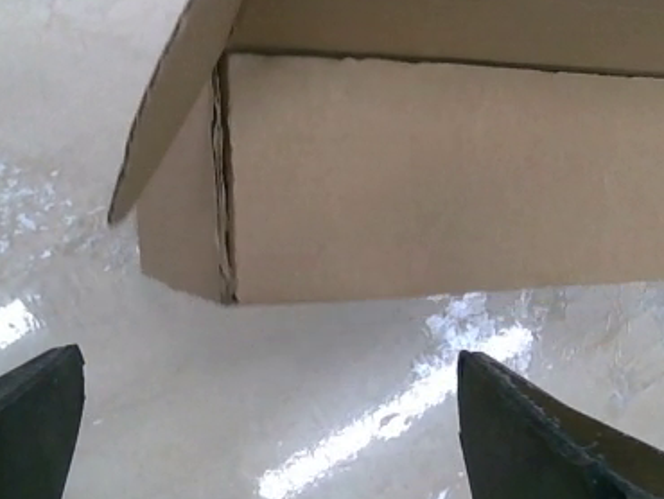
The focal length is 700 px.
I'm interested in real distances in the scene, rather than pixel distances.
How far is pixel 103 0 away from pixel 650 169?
0.288 metres

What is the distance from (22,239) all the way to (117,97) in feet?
0.288

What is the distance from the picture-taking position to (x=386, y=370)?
38.4 cm

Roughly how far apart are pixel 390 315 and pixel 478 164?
209mm

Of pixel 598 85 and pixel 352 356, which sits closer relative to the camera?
pixel 598 85

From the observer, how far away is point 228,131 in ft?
0.542

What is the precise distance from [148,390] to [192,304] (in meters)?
0.049

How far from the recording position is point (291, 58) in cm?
17.1

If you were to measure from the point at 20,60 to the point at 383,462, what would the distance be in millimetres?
284

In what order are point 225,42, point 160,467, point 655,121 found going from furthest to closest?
1. point 160,467
2. point 655,121
3. point 225,42

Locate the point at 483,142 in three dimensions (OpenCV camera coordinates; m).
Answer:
(0.040, -0.028, 0.188)

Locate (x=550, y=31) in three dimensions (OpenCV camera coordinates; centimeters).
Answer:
(5.3, -5.3, 17.1)

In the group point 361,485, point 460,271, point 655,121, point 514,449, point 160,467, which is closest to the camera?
point 514,449

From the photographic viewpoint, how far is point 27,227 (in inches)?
13.56

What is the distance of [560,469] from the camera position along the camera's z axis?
91 millimetres

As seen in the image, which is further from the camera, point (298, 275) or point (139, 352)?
point (139, 352)

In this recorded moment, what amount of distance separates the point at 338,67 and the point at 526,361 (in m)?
0.278

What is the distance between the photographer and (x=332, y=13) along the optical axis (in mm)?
151

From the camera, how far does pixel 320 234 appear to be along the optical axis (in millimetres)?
171

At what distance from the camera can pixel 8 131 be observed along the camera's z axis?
347 millimetres

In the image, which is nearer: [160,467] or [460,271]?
[460,271]

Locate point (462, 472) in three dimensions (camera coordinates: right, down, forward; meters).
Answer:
(0.072, 0.124, 0.389)

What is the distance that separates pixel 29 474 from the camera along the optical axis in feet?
0.379
